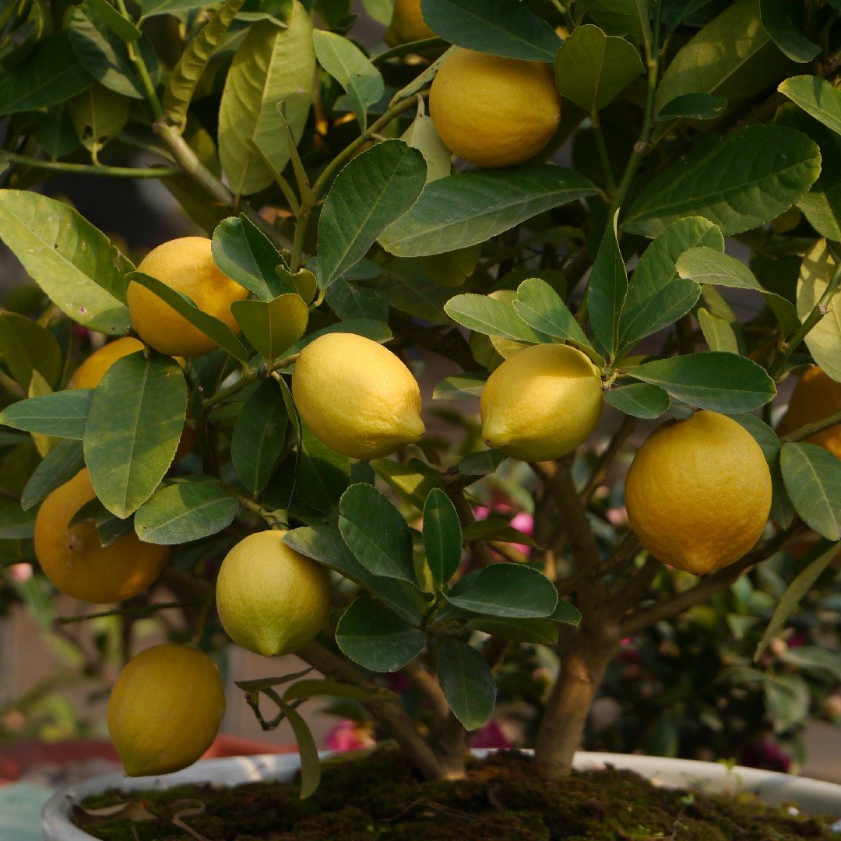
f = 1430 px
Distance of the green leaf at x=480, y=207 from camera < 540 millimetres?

No.

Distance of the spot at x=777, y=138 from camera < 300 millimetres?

No.

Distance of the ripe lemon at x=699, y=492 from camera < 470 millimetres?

No.

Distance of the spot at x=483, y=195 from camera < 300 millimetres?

No.

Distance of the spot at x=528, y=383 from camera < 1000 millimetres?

Yes.

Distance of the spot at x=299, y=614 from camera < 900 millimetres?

Yes.

